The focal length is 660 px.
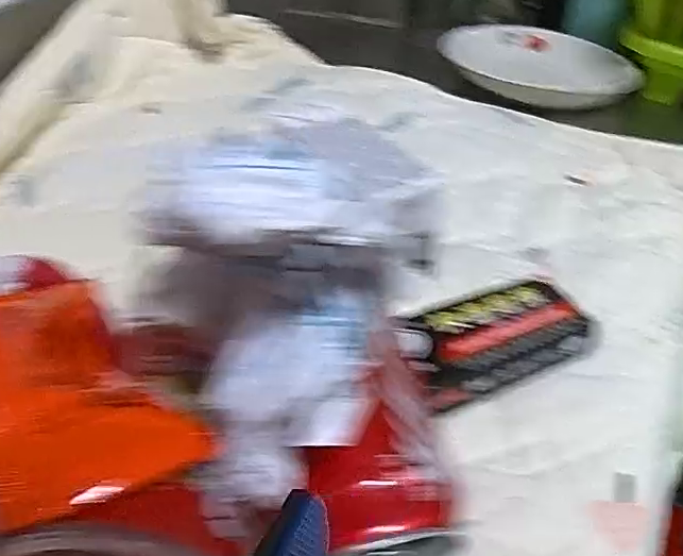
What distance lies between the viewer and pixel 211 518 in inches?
6.60

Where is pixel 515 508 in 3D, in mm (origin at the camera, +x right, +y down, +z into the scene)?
(64, 88, 232)

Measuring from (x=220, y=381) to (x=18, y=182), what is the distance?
14.27 inches

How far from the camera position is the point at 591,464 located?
246 mm

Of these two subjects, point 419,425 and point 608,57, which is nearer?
point 419,425

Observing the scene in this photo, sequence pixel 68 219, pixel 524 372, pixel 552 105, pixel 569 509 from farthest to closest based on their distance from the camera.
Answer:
pixel 552 105 > pixel 68 219 > pixel 524 372 > pixel 569 509

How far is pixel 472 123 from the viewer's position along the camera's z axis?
1.601 ft

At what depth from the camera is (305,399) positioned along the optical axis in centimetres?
15.7

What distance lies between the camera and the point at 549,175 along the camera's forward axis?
431mm

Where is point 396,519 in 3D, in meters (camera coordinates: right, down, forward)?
(0.014, 0.067, 0.173)

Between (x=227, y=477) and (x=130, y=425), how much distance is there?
31 mm

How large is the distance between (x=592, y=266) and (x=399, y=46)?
0.415 metres

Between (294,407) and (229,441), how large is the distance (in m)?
0.022

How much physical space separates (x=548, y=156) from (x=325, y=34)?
14.26 inches

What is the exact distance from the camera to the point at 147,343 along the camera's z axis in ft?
0.648

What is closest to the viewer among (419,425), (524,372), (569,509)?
(419,425)

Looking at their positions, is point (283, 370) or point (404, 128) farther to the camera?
point (404, 128)

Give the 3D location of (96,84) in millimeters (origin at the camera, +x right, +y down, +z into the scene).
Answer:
(-221, -167, 531)

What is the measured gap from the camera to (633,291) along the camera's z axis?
32.8cm

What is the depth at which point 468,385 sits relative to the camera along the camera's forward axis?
0.878 feet

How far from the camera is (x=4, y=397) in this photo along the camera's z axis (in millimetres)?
145

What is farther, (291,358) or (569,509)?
(569,509)

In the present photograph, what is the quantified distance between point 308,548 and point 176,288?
119 millimetres
